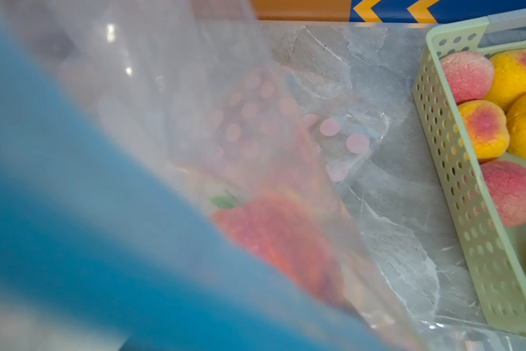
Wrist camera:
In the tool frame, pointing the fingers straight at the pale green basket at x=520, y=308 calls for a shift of 199 mm to the right and 84 mm down.
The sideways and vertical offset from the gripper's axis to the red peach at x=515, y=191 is 228 mm to the right and 28 mm down.
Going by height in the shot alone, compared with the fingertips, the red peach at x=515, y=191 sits higher.
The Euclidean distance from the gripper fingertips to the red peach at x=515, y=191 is 264 mm.
